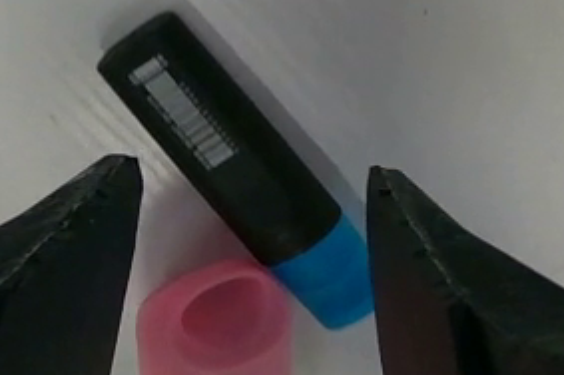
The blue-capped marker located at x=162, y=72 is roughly 2.5 cm across.
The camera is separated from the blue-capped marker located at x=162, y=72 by 18.7 cm.
